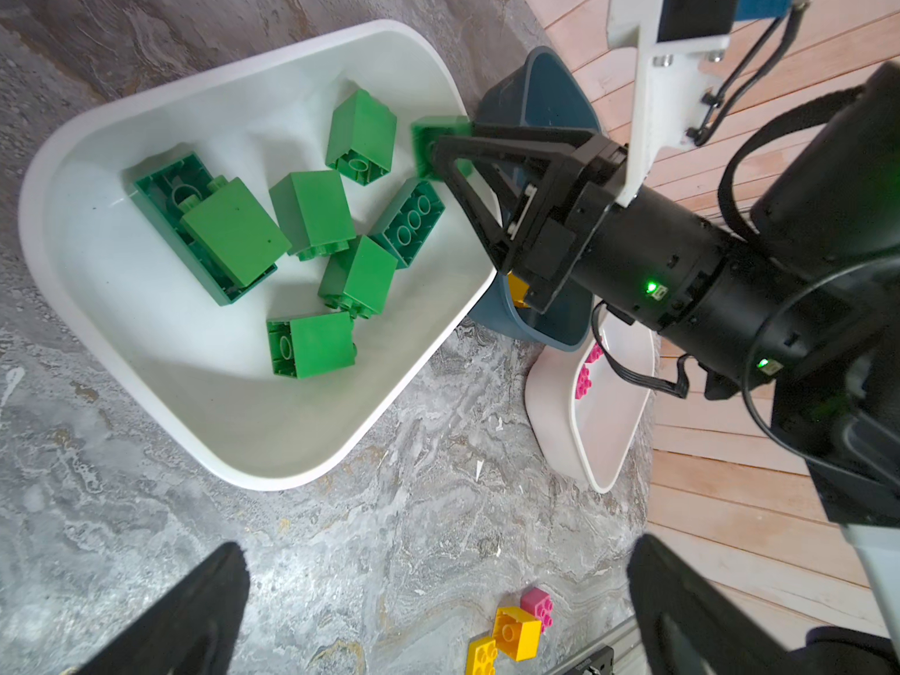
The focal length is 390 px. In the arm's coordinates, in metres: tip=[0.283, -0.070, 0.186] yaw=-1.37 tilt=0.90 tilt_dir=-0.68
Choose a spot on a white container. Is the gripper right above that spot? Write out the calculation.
White container: at (263, 466)
Going straight down, the gripper lands at: (257, 472)
Error right in the picture ≈ 0.007 m
Error up in the picture ≈ 0.000 m
Picture right, in the arm's axes = (cos(yaw), sin(yaw)) = (cos(-1.37), sin(-1.37)) = (0.199, -0.980)
Picture up, in the arm's axes = (-sin(yaw), cos(yaw)) = (0.980, 0.199)
Move = error right × picture right + error up × picture up = 0.007 × (0.199, -0.980) + 0.000 × (0.980, 0.199) = (0.001, -0.007) m
Target = tip + move = (0.283, -0.070) + (0.001, -0.007) = (0.284, -0.077) m
Distance to move = √(0.001² + (-0.007)²) = 0.007 m
Lined up (within 0.02 m)? 0.007 < 0.02, so yes
